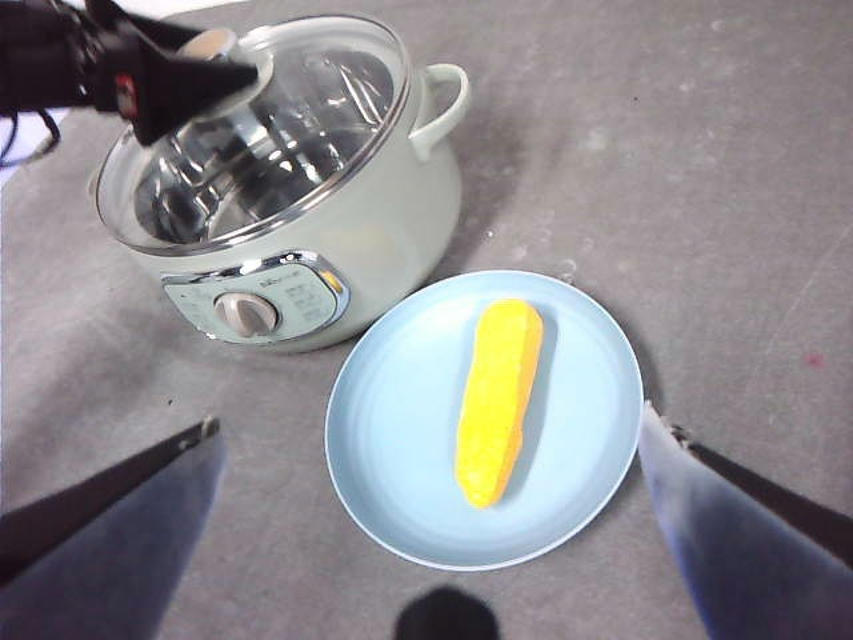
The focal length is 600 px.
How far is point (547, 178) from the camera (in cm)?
49.7
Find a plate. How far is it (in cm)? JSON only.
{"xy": [388, 468], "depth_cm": 38.4}
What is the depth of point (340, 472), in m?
0.377
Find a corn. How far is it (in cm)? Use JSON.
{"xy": [499, 400], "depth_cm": 35.0}
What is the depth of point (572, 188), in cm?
48.1
